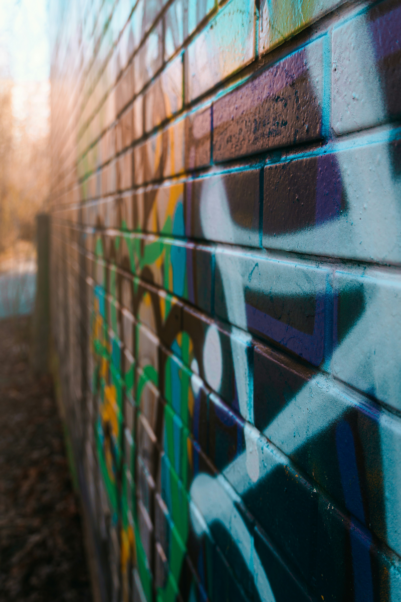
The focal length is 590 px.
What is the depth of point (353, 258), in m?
0.408
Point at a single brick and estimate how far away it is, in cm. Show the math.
Pixel: (272, 107)
Opposite edges: (213, 153), (322, 68)
Span in the image = √((322 - 213)² + (153 - 68)²) = 138 px
True span ≈ 11.5 cm
Depth = focal length · true span / span in the image = 590 · 11.5 / 138 = 49.2 cm
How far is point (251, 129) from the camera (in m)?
0.525
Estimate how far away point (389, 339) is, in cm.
38.1
